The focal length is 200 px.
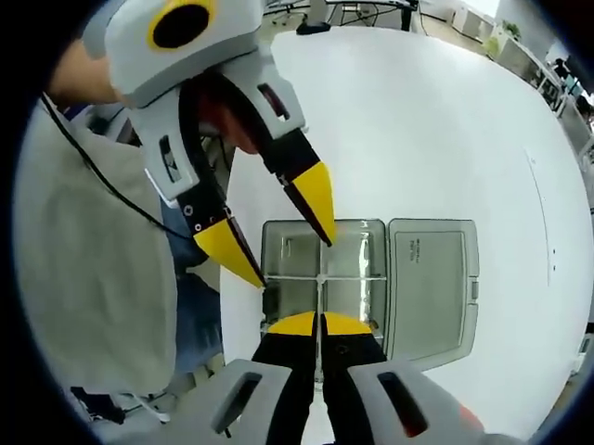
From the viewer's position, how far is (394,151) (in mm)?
234

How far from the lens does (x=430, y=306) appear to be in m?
0.175

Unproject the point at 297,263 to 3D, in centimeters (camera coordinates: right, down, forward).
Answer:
(-1.6, 4.3, 21.9)

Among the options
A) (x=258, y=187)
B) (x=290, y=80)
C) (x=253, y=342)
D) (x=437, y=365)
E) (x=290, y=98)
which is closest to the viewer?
(x=290, y=98)

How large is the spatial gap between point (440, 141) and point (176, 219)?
433 millimetres

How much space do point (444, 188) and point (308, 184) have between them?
21.0 cm

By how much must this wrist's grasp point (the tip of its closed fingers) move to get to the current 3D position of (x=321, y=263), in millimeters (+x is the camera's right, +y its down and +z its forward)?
(-1, -14, 85)

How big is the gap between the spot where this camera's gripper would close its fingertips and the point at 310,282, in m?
0.084

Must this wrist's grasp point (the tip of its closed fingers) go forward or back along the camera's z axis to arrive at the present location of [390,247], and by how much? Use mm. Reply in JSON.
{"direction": "forward", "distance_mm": 45}

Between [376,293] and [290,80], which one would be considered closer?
[376,293]

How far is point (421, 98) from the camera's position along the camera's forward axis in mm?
251

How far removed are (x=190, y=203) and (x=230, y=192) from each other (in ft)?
0.591

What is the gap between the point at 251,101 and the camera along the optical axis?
0.084m

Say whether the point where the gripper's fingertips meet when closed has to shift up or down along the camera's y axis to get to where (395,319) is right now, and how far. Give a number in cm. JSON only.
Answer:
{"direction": "down", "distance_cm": 4.3}

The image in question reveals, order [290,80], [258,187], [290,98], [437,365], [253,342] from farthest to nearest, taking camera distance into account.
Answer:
[290,80] → [258,187] → [253,342] → [437,365] → [290,98]

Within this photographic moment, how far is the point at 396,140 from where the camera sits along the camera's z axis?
238mm

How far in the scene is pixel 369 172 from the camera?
0.761 ft

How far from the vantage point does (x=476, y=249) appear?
16.4cm

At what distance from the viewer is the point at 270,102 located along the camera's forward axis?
9.2 centimetres

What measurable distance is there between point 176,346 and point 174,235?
0.600 feet

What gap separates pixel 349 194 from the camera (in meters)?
0.229

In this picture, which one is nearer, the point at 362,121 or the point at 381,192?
the point at 381,192

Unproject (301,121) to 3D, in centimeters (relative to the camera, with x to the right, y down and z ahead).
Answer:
(-0.6, -5.6, 9.5)

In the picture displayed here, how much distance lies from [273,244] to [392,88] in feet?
1.068

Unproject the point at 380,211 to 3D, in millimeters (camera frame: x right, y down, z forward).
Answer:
(81, -16, 220)

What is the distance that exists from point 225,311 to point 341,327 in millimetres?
190

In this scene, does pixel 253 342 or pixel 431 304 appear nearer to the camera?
pixel 431 304
